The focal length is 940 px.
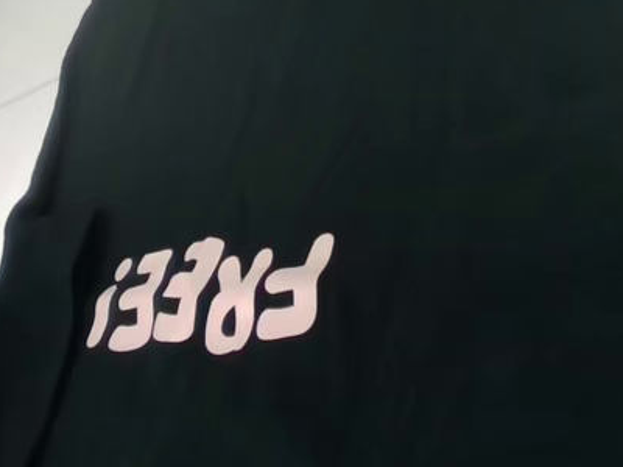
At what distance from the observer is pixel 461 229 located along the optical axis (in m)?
0.336

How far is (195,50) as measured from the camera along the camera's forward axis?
55.1 cm

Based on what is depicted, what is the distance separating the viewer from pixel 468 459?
0.291 meters

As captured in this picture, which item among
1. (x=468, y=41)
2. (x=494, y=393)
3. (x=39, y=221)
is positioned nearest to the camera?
(x=494, y=393)

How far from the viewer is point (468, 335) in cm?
31.2

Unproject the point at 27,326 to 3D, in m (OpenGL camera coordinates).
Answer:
(-0.159, -0.052, -0.527)

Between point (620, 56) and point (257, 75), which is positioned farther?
point (257, 75)

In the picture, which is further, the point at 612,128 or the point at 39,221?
the point at 39,221

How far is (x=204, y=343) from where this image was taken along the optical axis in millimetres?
413

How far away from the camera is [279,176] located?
1.414 feet

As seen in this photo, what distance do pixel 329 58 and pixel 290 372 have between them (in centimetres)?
16.0

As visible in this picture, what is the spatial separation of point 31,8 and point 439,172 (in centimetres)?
57.8

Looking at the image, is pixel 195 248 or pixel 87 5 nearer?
pixel 195 248

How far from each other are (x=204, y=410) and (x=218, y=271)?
6.7 centimetres

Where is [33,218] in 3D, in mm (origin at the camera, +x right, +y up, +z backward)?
(-172, 9, -581)

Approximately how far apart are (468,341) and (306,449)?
0.074 metres

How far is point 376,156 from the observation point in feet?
1.275

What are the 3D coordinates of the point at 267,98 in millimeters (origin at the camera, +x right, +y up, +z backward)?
(-22, 68, -470)

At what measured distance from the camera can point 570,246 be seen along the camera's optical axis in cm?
30.0

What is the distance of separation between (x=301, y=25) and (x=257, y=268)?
0.140 m

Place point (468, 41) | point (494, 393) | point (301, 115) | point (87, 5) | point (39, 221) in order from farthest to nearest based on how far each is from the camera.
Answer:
point (87, 5) > point (39, 221) > point (301, 115) > point (468, 41) > point (494, 393)

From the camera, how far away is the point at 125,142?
56.1cm

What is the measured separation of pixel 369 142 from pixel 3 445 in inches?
10.00
